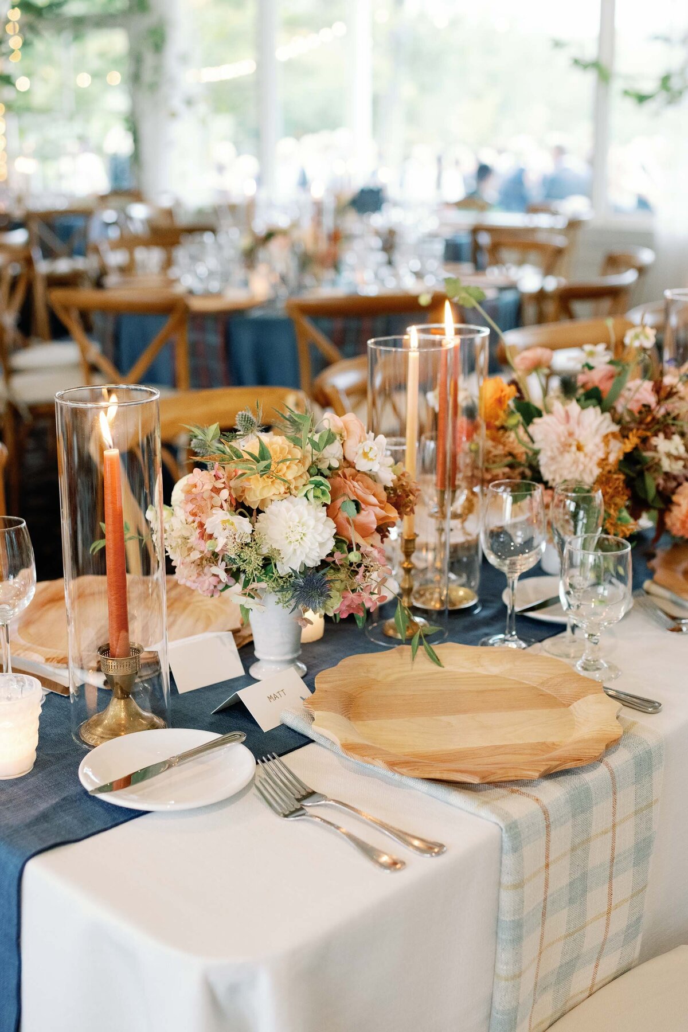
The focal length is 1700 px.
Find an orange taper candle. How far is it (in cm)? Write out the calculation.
Location: (114, 544)
Edges: (110, 399), (121, 657)
Size in pixels = √((121 - 110)² + (657 - 399)²) = 258 px
Actual size ≈ 23.9 cm
Distance = focal length · actual size / size in pixels = 1700 · 23.9 / 258 = 157.5 cm
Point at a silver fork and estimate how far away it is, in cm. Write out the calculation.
Location: (325, 800)
Edges: (263, 761), (441, 853)
Size in pixels = √((441 - 263)² + (853 - 761)²) = 200 px
Actual size ≈ 17.7 cm
Distance = focal length · actual size / size in pixels = 1700 · 17.7 / 200 = 150.4 cm
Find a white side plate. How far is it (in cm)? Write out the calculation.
Location: (174, 781)
Edges: (78, 769), (251, 771)
Size in pixels = √((251 - 78)² + (771 - 769)²) = 173 px
Actual size ≈ 15.6 cm
Distance = focal length · actual size / size in pixels = 1700 · 15.6 / 173 = 153.3 cm
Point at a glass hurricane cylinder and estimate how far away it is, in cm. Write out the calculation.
Location: (114, 561)
Edges: (108, 387), (117, 734)
Size in pixels = √((117 - 108)² + (734 - 387)²) = 347 px
Actual size ≈ 32.5 cm
Distance = focal length · actual size / size in pixels = 1700 · 32.5 / 347 = 159.2 cm
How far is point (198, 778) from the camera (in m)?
1.524
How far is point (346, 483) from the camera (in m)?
1.694
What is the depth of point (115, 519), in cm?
155.8
